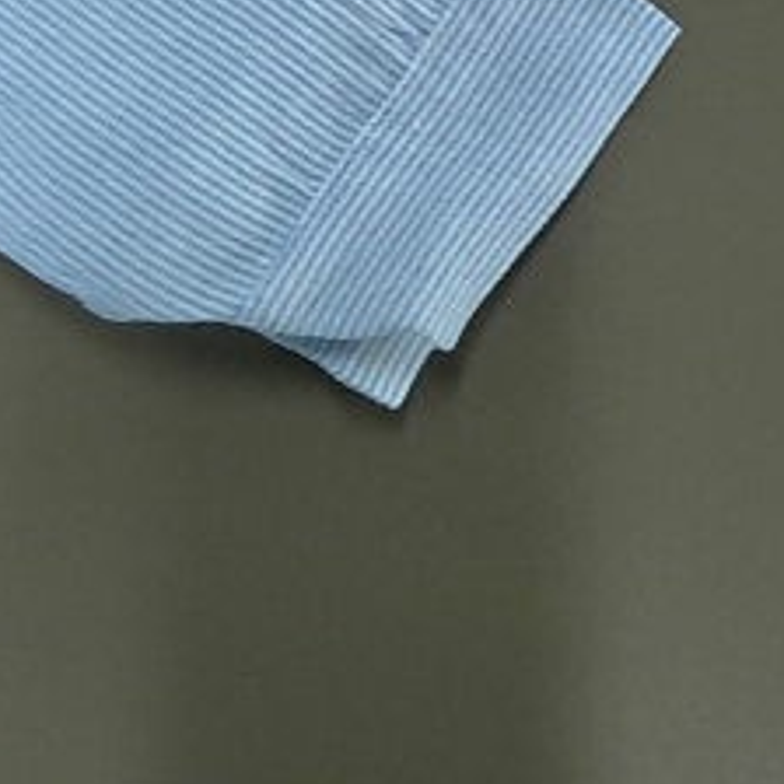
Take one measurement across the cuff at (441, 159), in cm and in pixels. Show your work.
Actual span ≈ 4.2 cm
Edges: (378, 115), (539, 227)
Apparent span = √((539 − 378)² + (227 − 115)²) = 196 px
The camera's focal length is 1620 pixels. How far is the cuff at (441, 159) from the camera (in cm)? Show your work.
Distance from the camera = focal length × actual span ÷ apparent span = 1620 × 4.2 ÷ 196 = 34.7 cm
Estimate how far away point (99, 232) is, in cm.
34.1
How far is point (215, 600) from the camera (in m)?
0.350
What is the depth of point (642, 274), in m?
0.348
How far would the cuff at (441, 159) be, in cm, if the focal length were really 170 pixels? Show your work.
Distance from the camera = focal length × actual span ÷ apparent span = 170 × 4.2 ÷ 196 = 3.6 cm
